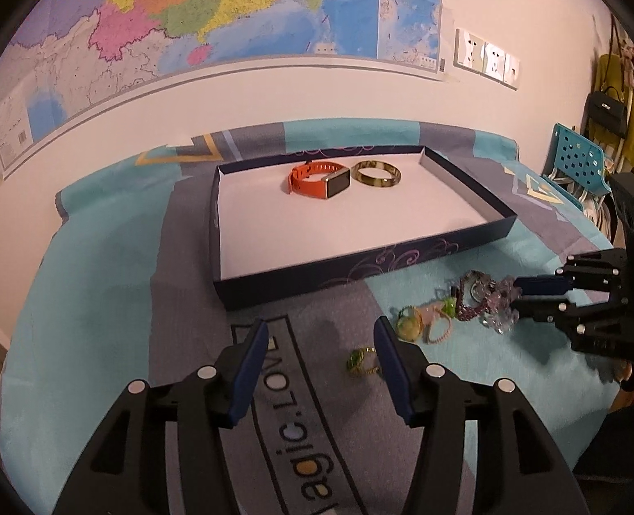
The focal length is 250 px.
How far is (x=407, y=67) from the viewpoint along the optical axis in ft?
1.085

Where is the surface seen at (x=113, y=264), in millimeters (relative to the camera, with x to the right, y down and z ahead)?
(-207, 6, 194)

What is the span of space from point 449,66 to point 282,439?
59.0 cm

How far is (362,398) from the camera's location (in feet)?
0.411

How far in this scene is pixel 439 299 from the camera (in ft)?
0.570

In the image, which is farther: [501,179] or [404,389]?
[501,179]

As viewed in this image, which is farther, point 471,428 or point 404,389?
point 471,428

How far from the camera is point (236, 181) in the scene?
281mm

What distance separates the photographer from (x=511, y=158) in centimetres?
48.6

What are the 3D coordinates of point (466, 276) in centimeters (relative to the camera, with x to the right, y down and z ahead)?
(12.8, 1.6, 18.8)

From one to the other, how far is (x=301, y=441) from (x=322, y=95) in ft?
1.398

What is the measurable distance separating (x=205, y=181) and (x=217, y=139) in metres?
0.082

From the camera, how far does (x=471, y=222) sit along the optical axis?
0.803ft

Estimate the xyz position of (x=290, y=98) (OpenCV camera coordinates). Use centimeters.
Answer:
(-4.2, -24.6, 33.4)

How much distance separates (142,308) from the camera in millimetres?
162

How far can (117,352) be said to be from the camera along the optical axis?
13.2 cm

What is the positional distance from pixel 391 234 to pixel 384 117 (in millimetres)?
290

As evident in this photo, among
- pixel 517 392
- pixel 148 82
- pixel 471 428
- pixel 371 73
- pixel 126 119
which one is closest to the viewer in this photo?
pixel 517 392

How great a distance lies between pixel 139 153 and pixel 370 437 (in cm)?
45.2

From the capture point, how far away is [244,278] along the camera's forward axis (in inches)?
5.80

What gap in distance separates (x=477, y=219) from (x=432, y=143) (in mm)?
254

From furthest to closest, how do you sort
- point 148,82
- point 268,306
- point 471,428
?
point 148,82, point 268,306, point 471,428

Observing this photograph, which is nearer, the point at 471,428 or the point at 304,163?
the point at 471,428
